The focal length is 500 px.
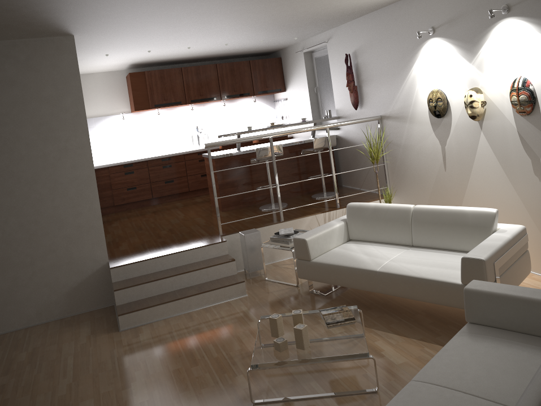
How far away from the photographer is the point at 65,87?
4888 mm

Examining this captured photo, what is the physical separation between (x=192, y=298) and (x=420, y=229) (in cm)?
220

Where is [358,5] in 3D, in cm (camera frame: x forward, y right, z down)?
(530, 99, -221)

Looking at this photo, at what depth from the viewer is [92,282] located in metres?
5.26

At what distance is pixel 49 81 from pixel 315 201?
362 centimetres

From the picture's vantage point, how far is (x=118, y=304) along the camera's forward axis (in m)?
4.89

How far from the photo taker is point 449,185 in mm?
5344

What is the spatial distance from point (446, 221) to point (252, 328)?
187 centimetres

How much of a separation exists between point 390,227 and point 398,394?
2.32m

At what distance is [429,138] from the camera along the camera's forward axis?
547 cm

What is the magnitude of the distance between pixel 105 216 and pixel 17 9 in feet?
15.4

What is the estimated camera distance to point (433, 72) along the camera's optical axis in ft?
16.9

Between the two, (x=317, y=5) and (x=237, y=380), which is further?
(x=317, y=5)

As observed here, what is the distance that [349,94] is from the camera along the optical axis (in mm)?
6699

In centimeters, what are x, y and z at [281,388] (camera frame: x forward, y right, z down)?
(343, 7, 118)

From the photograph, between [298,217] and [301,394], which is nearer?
[301,394]

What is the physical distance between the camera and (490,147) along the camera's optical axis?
4.67 m

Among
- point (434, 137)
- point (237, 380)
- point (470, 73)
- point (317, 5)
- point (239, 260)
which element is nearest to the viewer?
point (237, 380)

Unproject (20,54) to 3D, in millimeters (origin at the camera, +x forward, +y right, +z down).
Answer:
(4702, -2452, -1444)

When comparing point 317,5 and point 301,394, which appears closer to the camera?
point 301,394

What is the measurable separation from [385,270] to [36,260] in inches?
132

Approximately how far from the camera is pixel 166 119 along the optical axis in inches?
347

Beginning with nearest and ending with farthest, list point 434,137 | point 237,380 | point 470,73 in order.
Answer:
1. point 237,380
2. point 470,73
3. point 434,137
